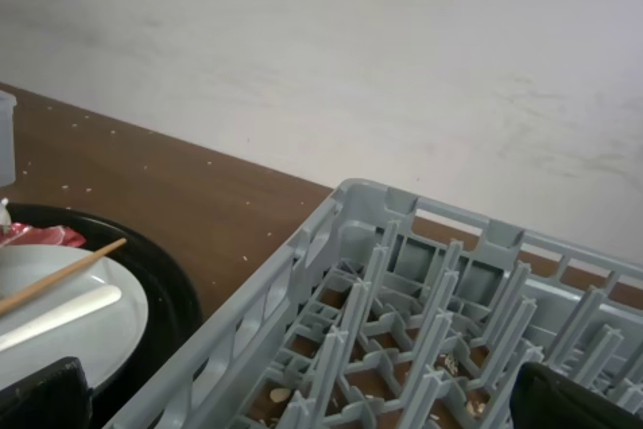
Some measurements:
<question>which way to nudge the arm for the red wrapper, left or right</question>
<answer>Left</answer>
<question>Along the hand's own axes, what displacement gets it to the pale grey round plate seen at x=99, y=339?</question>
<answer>14.4 cm to the left, then 13.8 cm down, then 18.1 cm forward</answer>
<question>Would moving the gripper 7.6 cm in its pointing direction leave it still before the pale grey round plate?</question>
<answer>Yes</answer>
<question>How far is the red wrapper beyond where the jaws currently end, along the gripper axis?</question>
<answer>28.2 cm</answer>
